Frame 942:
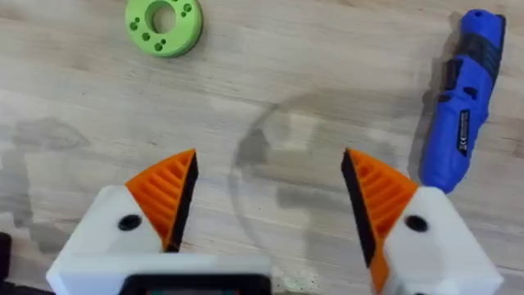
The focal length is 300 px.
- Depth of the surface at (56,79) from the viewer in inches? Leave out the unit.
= 15.3
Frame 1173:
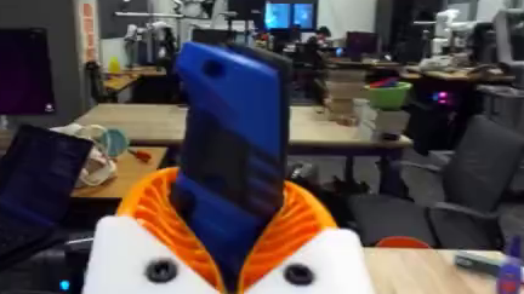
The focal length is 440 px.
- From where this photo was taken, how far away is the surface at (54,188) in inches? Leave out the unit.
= 35.8
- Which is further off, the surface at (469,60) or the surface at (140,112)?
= surface at (469,60)
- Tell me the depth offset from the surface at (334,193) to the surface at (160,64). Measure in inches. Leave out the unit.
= 54.5
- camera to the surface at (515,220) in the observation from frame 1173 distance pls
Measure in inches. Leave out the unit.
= 117.0
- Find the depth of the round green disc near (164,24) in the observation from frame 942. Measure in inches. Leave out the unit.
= 14.6
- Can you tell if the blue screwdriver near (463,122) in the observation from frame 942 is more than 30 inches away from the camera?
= no
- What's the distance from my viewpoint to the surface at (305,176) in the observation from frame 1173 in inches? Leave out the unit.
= 102.0
